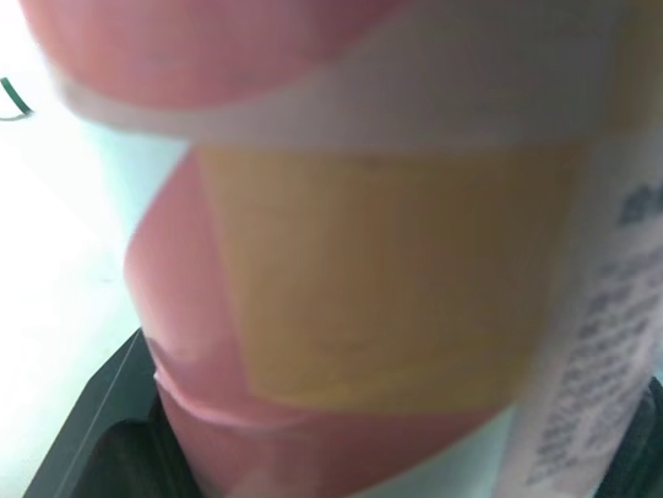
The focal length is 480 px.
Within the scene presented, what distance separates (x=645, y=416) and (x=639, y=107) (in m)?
0.040

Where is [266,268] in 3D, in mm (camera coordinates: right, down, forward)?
(-7, 2, 51)

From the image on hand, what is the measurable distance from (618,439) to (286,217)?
0.052 meters

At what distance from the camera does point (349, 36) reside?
0.133 ft

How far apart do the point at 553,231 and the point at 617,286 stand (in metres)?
0.012

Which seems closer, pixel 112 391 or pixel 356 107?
pixel 356 107

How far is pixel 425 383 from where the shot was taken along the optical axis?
0.054m

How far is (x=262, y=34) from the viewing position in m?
0.041

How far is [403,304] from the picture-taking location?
0.163ft

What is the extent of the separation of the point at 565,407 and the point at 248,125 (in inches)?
1.92

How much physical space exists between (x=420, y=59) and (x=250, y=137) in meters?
0.017

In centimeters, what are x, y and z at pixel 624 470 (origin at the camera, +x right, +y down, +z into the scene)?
(3.9, 2.9, 6.2)

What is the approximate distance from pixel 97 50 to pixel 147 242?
2.0 cm

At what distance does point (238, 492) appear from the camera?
6.1cm

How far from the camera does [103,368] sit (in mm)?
66

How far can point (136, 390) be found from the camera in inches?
2.49

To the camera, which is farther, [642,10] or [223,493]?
[223,493]

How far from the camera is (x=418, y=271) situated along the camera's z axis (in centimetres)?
4.8

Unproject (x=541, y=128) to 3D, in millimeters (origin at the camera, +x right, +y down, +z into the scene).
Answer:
(19, -11, 43)

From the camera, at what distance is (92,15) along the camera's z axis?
4.5cm

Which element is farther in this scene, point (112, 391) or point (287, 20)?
point (112, 391)
